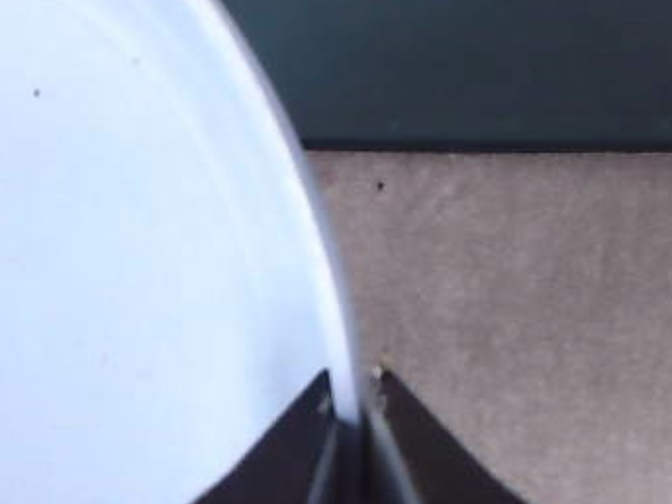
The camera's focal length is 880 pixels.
### How far apart are the spot at pixel (151, 146) and the spot at pixel (59, 36) in real space, point to point?
(1) 38 mm
(2) 24 mm
2

### In this image, which is closer: the spot at pixel (59, 36) or the spot at pixel (555, 287)?
(1) the spot at pixel (59, 36)
(2) the spot at pixel (555, 287)
1

### How far is the spot at pixel (547, 344) away from the spot at pixel (555, 287)?
(1) 49 mm
(2) 22 mm
2

### how far is it the spot at pixel (304, 363) to the spot at pixel (4, 385)
(1) 48 mm
(2) 70 mm
2

### What distance is the spot at pixel (4, 385) from the camera at?
(1) 17 mm
(2) 37 mm
(3) 175 mm
(4) 81 mm
3

### Figure out whether the spot at pixel (238, 446) or the spot at pixel (547, 344) is nearer the camera.
(1) the spot at pixel (238, 446)
(2) the spot at pixel (547, 344)
1

### Camera distance of the spot at pixel (151, 146)?
(1) 147 mm
(2) 305 mm
(3) 632 mm
(4) 71 mm
1

### In this photo, does the spot at pixel (304, 363) lie less than 60 mm from the point the shot was taken from?
(1) No
(2) Yes
1

